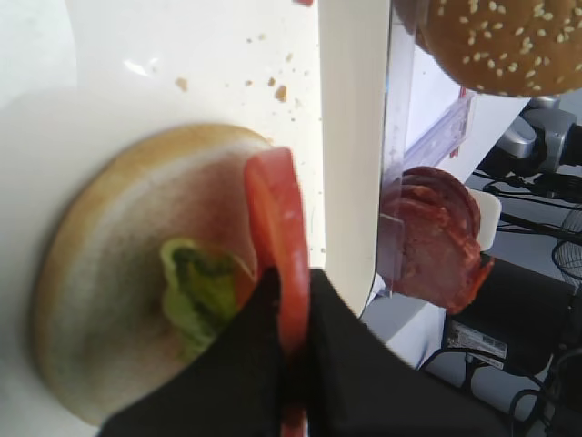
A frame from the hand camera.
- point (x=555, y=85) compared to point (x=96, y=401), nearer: Point (x=96, y=401).
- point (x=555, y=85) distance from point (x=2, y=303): 7.1in.
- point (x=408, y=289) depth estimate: 9.3in.
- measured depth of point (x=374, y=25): 6.1in.
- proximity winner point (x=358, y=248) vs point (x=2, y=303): Point (x=2, y=303).
